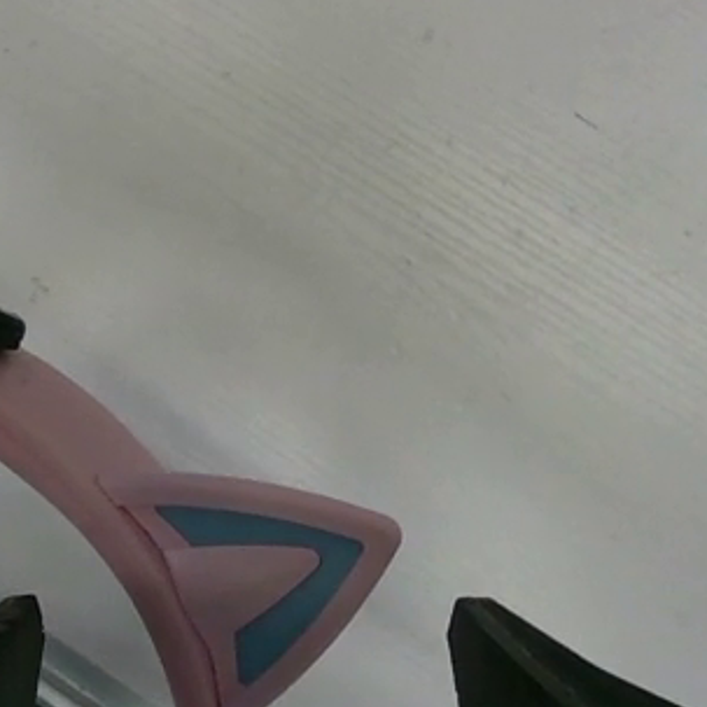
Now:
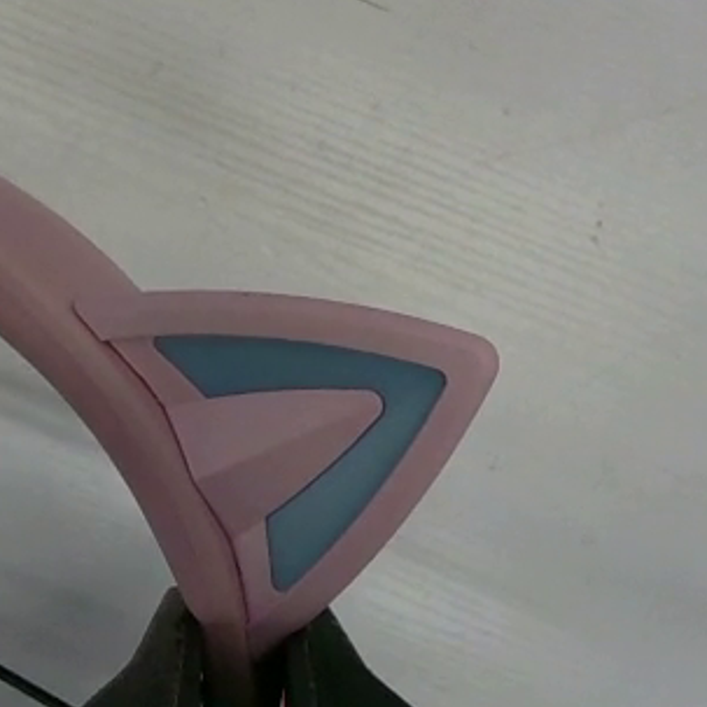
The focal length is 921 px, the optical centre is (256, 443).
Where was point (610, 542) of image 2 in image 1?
[703, 622]
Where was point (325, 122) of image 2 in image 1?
[526, 215]
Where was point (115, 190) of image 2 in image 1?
[334, 240]
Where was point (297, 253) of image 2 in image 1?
[479, 321]
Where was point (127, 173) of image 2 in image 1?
[346, 228]
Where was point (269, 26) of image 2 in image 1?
[494, 126]
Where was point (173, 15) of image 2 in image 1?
[414, 102]
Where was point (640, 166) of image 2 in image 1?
out of view
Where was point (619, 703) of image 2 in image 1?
out of view
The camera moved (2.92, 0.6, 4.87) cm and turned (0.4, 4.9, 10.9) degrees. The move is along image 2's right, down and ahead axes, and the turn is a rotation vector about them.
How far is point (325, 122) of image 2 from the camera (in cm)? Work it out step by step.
Same point in image 1: (526, 215)
Lens distortion: small
Corrected for the turn = (526, 215) rotated by (-0.4, -4.9, -10.9) degrees = (396, 187)
Shift in x = 396 - 325 = 71 px
Pixels from centre = 396 - 256 = 140 px
Depth = (focal length * move right - pixels from centre * move ahead) / shift = (921 * 2.92 - 140 * 4.87) / 71 = (2689.32 - 681.8) / 71 = 2007.52 / 71 = 28.3 cm
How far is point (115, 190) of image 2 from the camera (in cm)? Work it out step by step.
Same point in image 1: (334, 240)
Lens distortion: small
Corrected for the turn = (334, 240) rotated by (-0.4, -4.9, -10.9) degrees = (216, 243)
Shift in x = 216 - 115 = 101 px
Pixels from centre = 216 - 256 = -40 px
Depth = (focal length * move right - pixels from centre * move ahead) / shift = (921 * 2.92 - (-40) * 4.87) / 101 = (2689.32 - (-194.8)) / 101 = 2884.12 / 101 = 28.6 cm
